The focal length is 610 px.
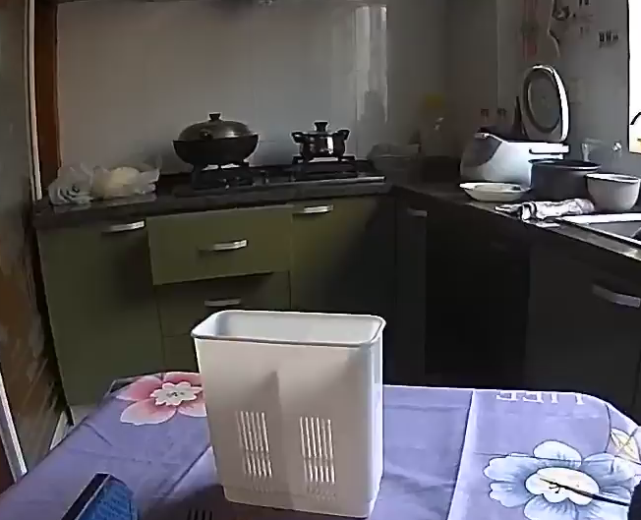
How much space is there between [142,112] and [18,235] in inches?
34.06

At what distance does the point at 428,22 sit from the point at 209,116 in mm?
1115

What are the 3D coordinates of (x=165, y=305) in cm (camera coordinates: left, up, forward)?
(54.8, -15.3, 209.3)

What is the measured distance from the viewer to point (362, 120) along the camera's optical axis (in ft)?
8.842

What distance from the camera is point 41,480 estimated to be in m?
0.537

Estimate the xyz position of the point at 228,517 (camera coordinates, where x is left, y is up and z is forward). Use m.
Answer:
(0.082, -0.218, 0.482)

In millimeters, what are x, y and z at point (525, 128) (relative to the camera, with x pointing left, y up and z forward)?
(-715, 478, 2029)

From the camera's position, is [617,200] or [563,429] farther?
[617,200]

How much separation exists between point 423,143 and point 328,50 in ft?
1.995

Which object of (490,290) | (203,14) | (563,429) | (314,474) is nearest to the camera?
(314,474)

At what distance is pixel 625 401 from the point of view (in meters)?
1.025

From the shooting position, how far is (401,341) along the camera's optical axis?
2.271 metres

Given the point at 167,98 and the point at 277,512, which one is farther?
the point at 167,98

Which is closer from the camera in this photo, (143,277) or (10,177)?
(10,177)

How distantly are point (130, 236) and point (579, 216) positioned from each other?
1.420 m

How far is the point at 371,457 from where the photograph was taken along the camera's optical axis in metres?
0.455

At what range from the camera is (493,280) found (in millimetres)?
1545

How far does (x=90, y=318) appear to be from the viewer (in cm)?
204.7

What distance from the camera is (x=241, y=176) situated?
91.79 inches

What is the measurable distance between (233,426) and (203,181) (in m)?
1.906

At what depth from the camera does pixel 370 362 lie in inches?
17.10

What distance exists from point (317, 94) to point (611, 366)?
1903 millimetres

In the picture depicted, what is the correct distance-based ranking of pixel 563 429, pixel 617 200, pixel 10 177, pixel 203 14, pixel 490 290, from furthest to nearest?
1. pixel 203 14
2. pixel 10 177
3. pixel 490 290
4. pixel 617 200
5. pixel 563 429
